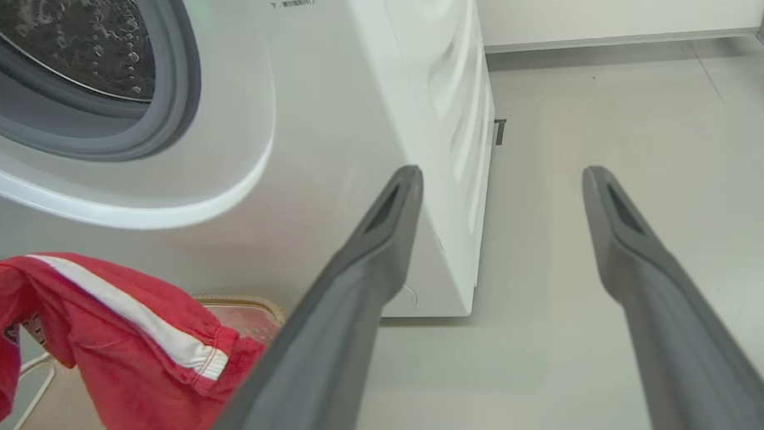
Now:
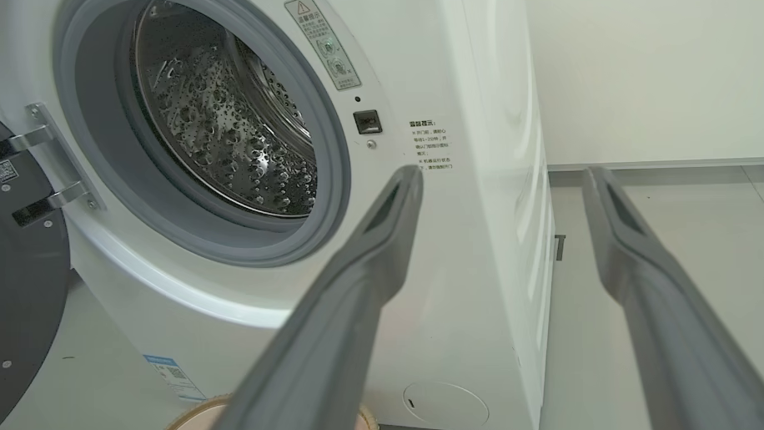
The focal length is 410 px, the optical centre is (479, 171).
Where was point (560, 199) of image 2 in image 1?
[500, 83]
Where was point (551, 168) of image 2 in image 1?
[489, 49]
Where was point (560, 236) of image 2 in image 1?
[500, 121]
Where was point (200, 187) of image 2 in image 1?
[36, 70]
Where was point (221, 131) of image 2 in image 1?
[70, 5]
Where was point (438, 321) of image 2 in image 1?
[342, 210]
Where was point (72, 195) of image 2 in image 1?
out of view
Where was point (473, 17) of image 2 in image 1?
out of view
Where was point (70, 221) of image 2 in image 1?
out of view
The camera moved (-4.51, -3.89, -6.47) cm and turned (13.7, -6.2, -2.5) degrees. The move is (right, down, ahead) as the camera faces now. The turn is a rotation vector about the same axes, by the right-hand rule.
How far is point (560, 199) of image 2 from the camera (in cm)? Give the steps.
In image 1: (500, 83)
Lens distortion: small
Without the rotation = (500, 83) rotated by (-13.7, 6.2, 2.5) degrees = (546, 184)
Disparity in y = 184 − 199 = -15 px
Pixels from centre = 184 − 171 = 13 px
Depth = (focal length × move down − pixels from centre × move ahead) ÷ disparity = (410 × (-3.89) − 13 × (-6.47)) ÷ (-15) = (-1594.9 − (-84.11)) ÷ (-15) = -1510.79 ÷ (-15) = 100.7 cm
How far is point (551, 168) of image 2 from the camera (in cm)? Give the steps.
In image 1: (489, 49)
Lens distortion: small
Without the rotation = (489, 49) rotated by (-13.7, 6.2, 2.5) degrees = (536, 151)
Disparity in y = 151 − 168 = -17 px
Pixels from centre = 151 − 171 = -20 px
Depth = (focal length × move down − pixels from centre × move ahead) ÷ disparity = (410 × (-3.89) − (-20) × (-6.47)) ÷ (-17) = (-1594.9 − 129.4) ÷ (-17) = -1724.3 ÷ (-17) = 101.4 cm
